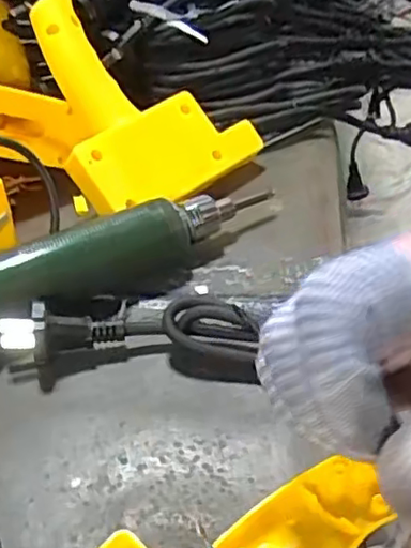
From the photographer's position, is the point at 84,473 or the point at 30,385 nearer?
the point at 84,473

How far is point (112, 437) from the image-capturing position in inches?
11.94

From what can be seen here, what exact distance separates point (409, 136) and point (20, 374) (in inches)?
15.02

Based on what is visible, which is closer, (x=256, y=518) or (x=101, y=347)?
(x=256, y=518)

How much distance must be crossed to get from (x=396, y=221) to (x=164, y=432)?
1.527 m

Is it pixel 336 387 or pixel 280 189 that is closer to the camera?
pixel 336 387

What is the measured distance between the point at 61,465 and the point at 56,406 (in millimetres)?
36

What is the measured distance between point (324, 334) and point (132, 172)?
28.2cm

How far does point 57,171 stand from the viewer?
462 mm

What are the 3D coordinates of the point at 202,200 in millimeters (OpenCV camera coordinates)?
(-2, -42, 407)

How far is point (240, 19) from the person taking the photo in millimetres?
543

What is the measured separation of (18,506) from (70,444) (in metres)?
0.038

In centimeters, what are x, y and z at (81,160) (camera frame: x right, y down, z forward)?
(-7.5, -6.8, 41.2)

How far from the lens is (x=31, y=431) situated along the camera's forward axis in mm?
311

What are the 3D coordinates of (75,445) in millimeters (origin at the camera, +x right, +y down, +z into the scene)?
(-61, 80, 303)

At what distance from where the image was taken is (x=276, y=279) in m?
0.391

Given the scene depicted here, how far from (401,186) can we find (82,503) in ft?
5.262

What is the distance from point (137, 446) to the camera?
0.980 feet

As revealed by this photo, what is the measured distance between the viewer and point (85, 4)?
500mm

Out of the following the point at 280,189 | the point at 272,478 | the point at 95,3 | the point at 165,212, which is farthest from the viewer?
the point at 95,3

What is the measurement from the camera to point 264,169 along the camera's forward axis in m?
0.483

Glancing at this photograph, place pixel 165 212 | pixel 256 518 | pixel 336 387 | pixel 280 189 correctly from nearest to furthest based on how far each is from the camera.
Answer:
1. pixel 336 387
2. pixel 256 518
3. pixel 165 212
4. pixel 280 189

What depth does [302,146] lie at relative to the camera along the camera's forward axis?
50.6 centimetres
